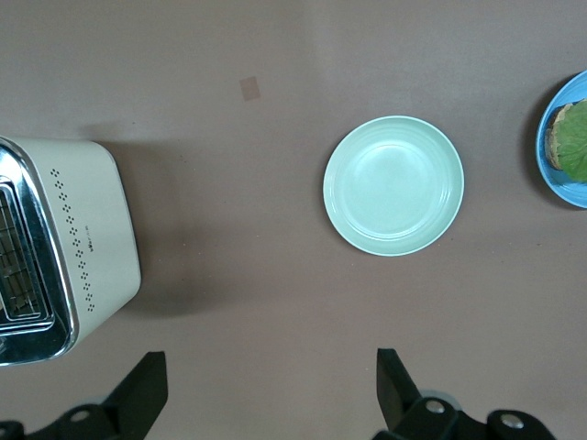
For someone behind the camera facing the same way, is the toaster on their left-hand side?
yes
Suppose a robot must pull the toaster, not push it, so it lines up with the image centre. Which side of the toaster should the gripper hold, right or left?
right
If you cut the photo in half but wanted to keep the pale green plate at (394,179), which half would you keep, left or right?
right
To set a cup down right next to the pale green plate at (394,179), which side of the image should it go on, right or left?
right
